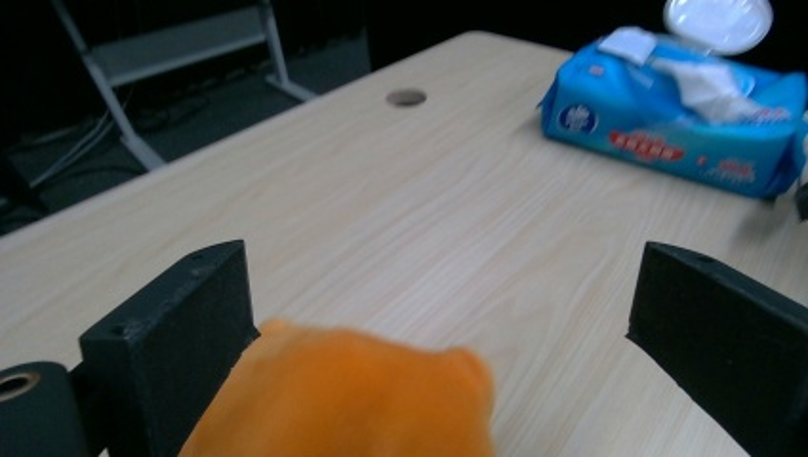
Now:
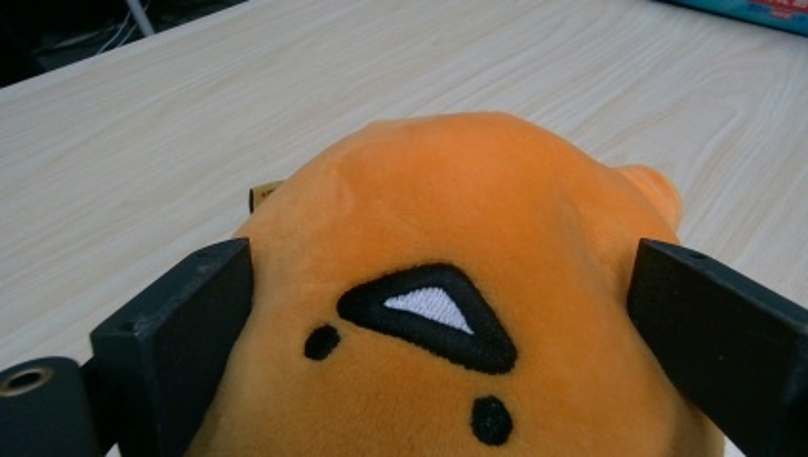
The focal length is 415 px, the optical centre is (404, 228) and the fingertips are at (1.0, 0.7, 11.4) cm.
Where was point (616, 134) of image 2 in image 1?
[509, 277]
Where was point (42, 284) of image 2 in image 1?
out of view
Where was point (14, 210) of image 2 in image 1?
out of view
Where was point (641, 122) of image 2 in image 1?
[530, 265]
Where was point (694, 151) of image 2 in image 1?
[571, 292]
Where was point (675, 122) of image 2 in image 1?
[558, 263]
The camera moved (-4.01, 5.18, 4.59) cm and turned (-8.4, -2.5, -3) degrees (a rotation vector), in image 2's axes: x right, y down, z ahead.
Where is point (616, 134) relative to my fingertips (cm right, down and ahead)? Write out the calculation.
Match in image 1: (509, 277)
Lens distortion: small
With the camera's turn undone = (509, 277) rotated by (8.4, 2.5, 3) degrees = (527, 222)
Parallax in x = 527 − 616 = -89 px
Pixels from centre = 527 − 404 = 123 px
Depth = (focal length × move right − pixels from centre × move ahead) ÷ parallax = (415 × (-4.01) − 123 × 4.59) ÷ (-89) = (-1664.15 − 564.57) ÷ (-89) = -2228.72 ÷ (-89) = 25.0 cm
Right of the camera = (x − centre x) × depth ÷ focal length = (616 − 404) × 25.0 ÷ 415 = 12.8 cm
Down from the camera = (y − centre y) × depth ÷ focal length = (134 − 228) × 25.0 ÷ 415 = -5.7 cm
Offset = (right, down, depth) − fingertips = (12.8, -5.7, 25.0) − (1.0, 0.7, 11.4) = (11.8, -6.4, 13.6) cm
If I closed now, would that point be between the fingertips? no
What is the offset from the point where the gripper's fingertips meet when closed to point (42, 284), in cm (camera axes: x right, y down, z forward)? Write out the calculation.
Match in image 1: out of view, so can't triangulate
Depth ≈ 19.2 cm
Right of the camera ≈ -16.9 cm
Down from the camera ≈ 2.6 cm
Offset = (right, down, depth) − fingertips = (-16.9, 2.6, 19.2) − (1.0, 0.7, 11.4) = (-17.9, 1.9, 7.8) cm
If I closed now, would that point be between the fingertips? no
